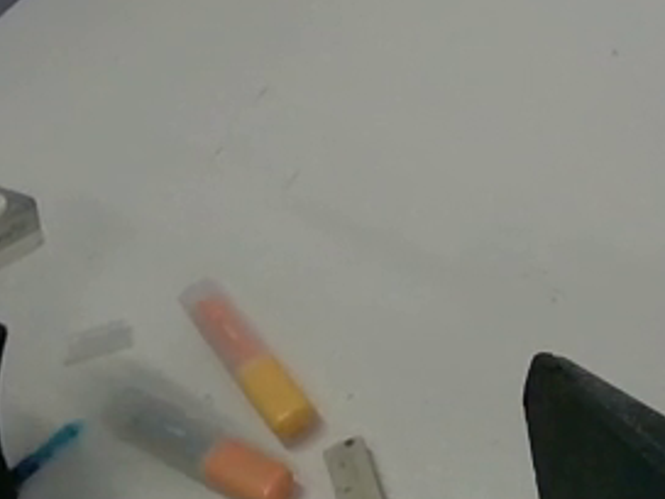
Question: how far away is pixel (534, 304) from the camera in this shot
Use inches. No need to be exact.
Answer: approximately 19in

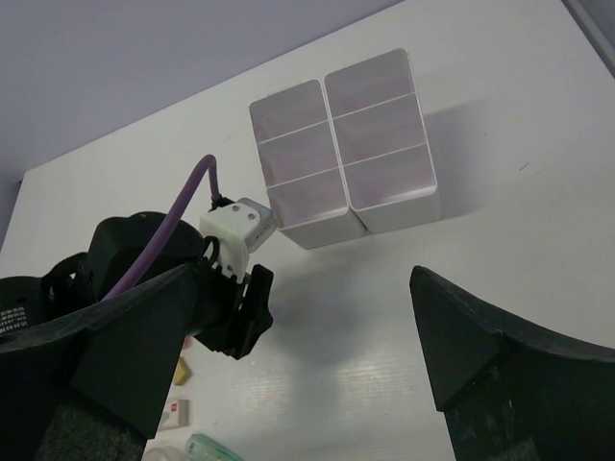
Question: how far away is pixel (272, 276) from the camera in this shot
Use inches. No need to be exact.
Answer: approximately 15in

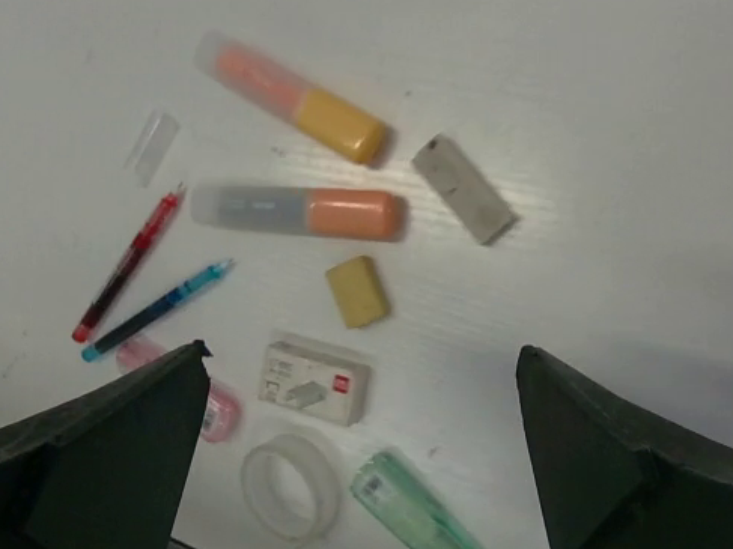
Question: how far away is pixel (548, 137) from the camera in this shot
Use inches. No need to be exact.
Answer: approximately 11in

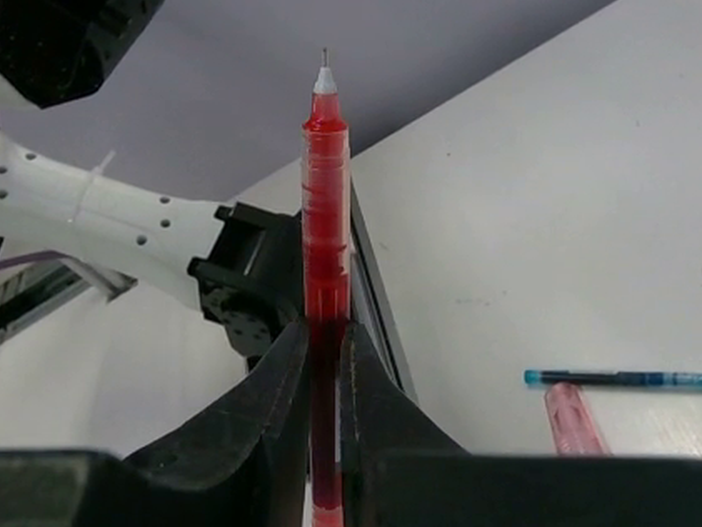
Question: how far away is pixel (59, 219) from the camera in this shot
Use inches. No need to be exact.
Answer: approximately 17in

